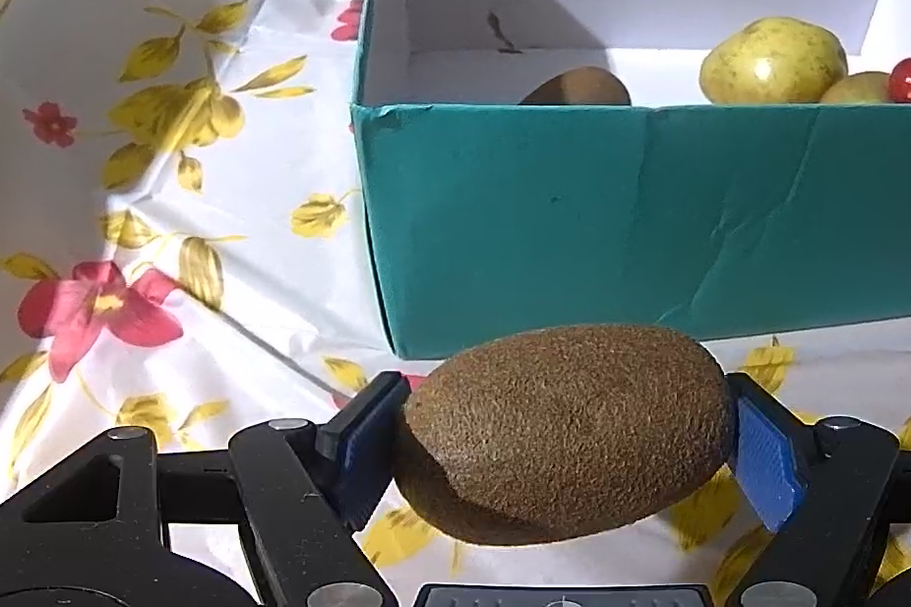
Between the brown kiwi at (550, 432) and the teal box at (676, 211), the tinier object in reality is the brown kiwi.
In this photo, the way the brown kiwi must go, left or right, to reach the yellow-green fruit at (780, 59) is right.
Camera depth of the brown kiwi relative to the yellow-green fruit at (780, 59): closer.
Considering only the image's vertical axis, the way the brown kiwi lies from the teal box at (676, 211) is down.
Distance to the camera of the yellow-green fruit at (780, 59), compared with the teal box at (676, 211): farther.
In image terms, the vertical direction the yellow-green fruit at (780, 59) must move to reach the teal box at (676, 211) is down.
